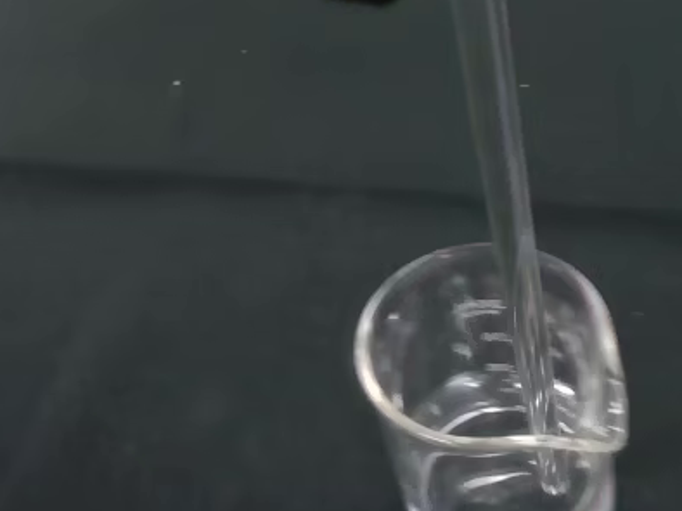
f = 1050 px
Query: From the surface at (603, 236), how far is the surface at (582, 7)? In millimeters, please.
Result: Around 147 mm, point to point.
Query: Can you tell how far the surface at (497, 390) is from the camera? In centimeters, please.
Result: Around 34.7 cm.
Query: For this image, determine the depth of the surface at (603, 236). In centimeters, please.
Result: Estimated at 42.8 cm.
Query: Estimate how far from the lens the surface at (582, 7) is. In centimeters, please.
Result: It's roughly 52.2 cm from the lens.
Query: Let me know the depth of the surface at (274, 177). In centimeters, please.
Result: Somewhere near 48.5 cm.
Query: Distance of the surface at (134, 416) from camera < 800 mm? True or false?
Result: true
